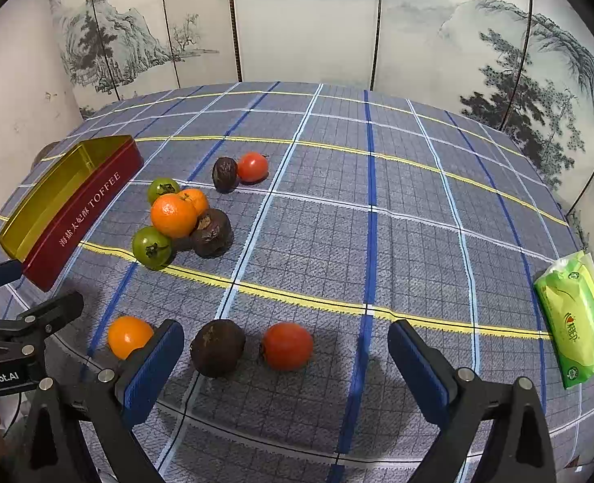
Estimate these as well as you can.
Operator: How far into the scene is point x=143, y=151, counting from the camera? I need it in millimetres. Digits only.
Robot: 328
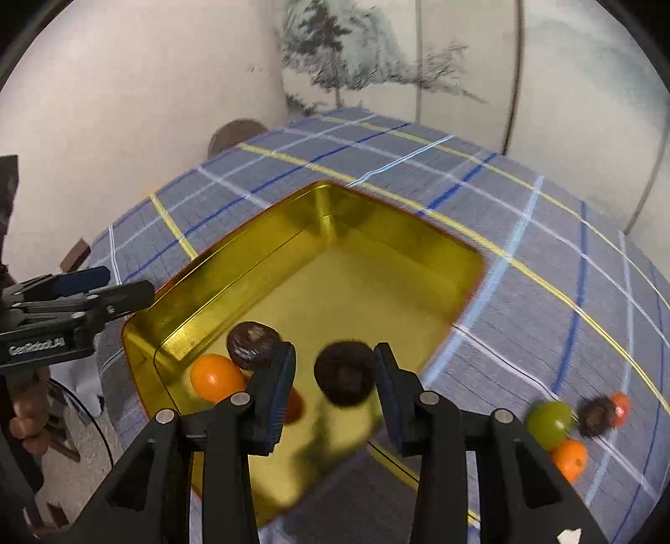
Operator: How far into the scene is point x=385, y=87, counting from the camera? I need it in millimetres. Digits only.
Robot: 922
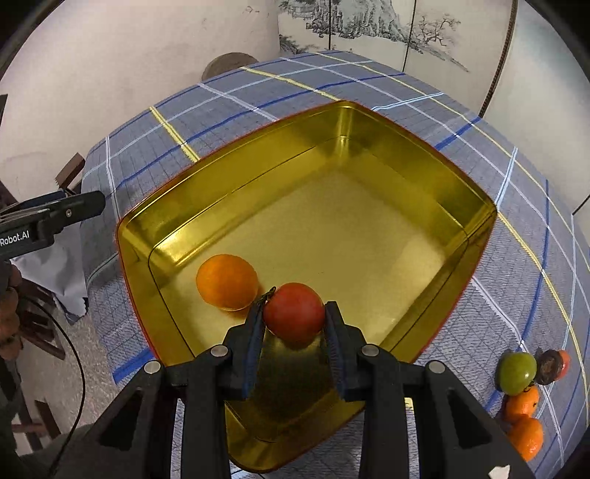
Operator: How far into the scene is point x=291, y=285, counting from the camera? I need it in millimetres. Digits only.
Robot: 115
